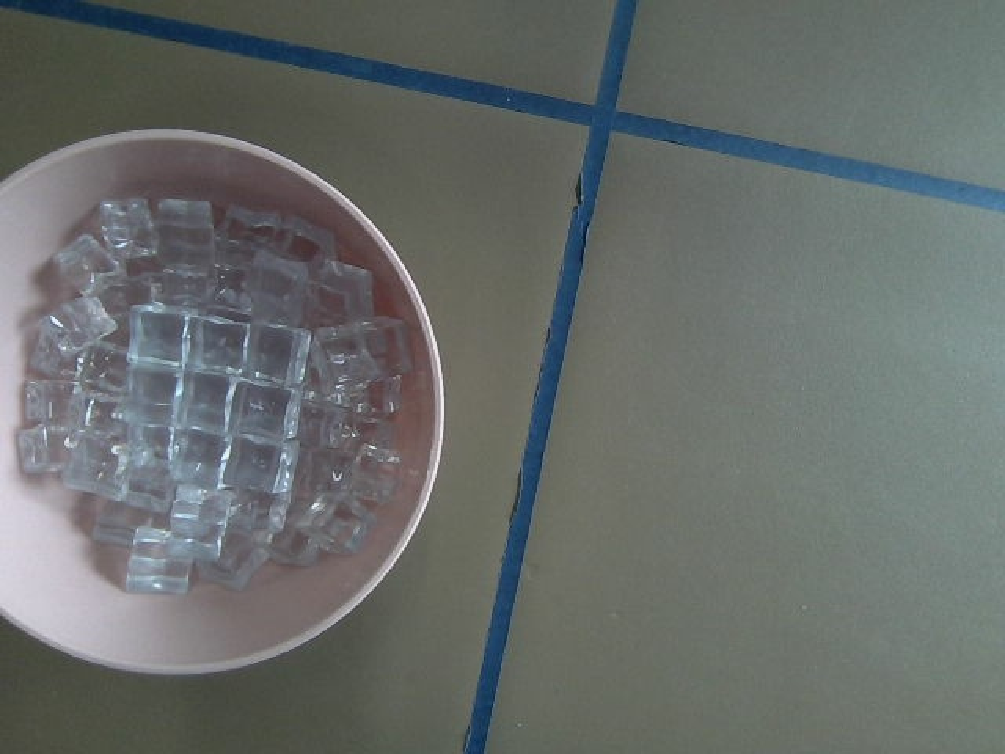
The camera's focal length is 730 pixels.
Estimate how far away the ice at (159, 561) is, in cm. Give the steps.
Physical span: about 2.6 cm
Edge pixels: (156, 592), (163, 530)
Span in pixels = sqrt((163 - 156)^2 + (592 - 530)^2) = 62 px
Depth = focal length * physical span / span in pixels = 730 * 2.6 / 62 = 30.6 cm
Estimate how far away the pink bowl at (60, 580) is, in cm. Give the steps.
Physical span: about 19.9 cm
Edge pixels: (221, 137), (221, 669)
Span in pixels = 669 - 137 = 532 px
Depth = focal length * physical span / span in pixels = 730 * 19.9 / 532 = 27.3 cm
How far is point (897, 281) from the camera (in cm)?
36.5
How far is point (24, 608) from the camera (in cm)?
27.5
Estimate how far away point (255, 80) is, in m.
0.355
